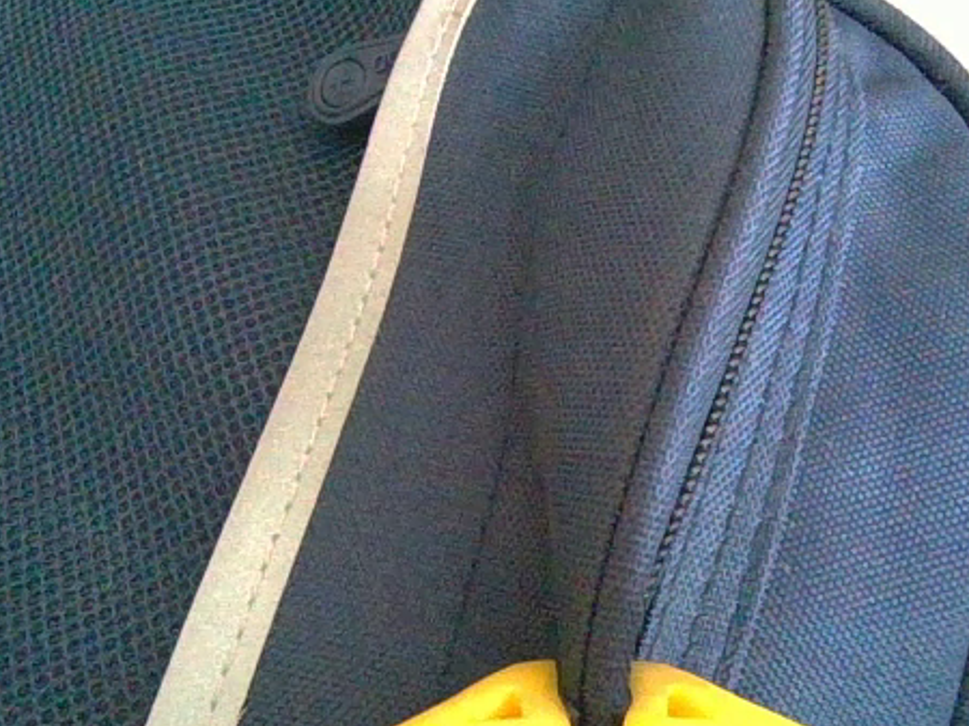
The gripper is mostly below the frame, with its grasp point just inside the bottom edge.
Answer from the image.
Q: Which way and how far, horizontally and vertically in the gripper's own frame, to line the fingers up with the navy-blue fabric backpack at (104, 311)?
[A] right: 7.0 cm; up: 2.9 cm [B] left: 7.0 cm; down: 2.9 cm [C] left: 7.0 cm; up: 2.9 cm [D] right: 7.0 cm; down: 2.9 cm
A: C
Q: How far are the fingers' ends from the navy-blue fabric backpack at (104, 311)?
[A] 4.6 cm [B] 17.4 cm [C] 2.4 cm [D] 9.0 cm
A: D
